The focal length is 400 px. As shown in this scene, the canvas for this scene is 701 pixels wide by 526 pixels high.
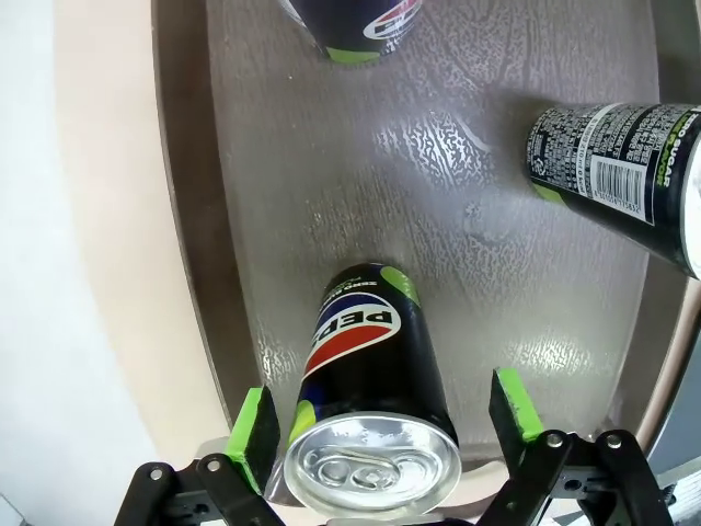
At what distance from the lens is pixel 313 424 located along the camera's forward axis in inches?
4.22

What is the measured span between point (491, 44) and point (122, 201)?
0.21 meters

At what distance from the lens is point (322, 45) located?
6.06 inches

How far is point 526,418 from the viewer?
10.9cm

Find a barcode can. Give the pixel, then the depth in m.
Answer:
(613,164), 0.114 m

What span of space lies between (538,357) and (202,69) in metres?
0.26

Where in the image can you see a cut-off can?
(356,22)

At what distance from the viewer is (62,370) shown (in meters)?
0.25

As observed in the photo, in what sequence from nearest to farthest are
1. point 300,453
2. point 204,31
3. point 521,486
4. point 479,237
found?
point 521,486
point 300,453
point 204,31
point 479,237

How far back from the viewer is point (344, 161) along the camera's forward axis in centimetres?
19.1

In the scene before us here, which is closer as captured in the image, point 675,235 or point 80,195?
point 675,235

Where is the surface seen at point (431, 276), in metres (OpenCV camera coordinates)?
(0.048, 0.003, 0.215)

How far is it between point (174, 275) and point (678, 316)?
0.33 meters

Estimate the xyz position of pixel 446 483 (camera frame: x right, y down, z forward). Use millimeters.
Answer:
(33, 68, 112)

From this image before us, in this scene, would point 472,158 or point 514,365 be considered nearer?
point 472,158

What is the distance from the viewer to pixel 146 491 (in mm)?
86

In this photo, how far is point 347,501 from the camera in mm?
109

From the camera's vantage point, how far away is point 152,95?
0.571 ft

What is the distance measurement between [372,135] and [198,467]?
0.527 feet
